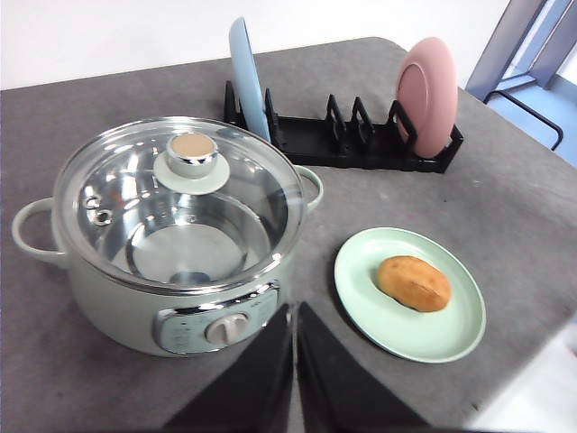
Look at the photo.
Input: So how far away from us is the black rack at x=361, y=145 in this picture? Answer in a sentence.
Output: The black rack at x=361, y=145 sits about 74.2 centimetres away.
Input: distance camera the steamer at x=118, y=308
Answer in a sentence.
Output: It's 36.0 centimetres away.
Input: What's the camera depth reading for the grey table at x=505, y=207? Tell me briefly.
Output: 73.7 centimetres or so.
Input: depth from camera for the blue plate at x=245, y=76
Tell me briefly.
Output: Roughly 55.4 centimetres.
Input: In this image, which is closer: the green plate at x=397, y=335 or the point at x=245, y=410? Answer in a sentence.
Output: It's the point at x=245, y=410.
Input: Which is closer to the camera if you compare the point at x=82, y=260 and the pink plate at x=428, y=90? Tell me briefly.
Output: Looks like the point at x=82, y=260.
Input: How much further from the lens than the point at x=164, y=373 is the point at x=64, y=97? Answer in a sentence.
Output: The gap is 27.5 centimetres.
